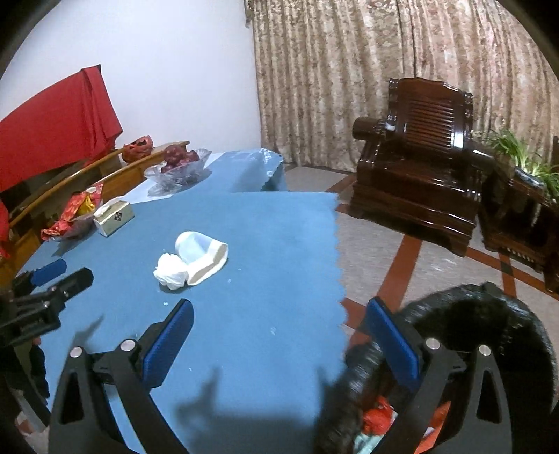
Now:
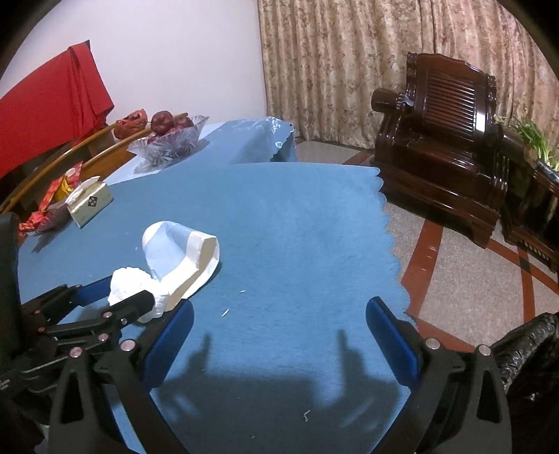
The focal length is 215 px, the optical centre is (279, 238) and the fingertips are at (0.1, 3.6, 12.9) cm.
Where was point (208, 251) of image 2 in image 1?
[221, 252]
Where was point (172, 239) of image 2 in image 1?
[197, 243]
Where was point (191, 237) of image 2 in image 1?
[212, 242]
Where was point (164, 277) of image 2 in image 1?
[190, 263]
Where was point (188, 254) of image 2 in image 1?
[208, 252]
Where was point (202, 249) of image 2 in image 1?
[218, 251]
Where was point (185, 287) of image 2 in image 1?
[204, 271]
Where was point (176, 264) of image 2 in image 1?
[199, 257]
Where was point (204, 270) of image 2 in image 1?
[217, 263]
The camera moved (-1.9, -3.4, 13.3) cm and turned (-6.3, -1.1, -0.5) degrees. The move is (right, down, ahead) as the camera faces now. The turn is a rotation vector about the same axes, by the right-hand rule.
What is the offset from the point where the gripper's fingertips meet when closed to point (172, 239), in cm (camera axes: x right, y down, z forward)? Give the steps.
Same point in image 1: (197, 243)
Lens distortion: too large to triangulate
Estimated depth ≈ 19.0 cm
Right of the camera ≈ -10.4 cm
Down from the camera ≈ 0.2 cm
From the fingertips = (right, down, depth) - fingertips = (-10.4, 0.2, 19.0) - (0.1, 3.6, 12.9) = (-10.5, -3.4, 6.1) cm
Would the fingertips close on that exact spot? no
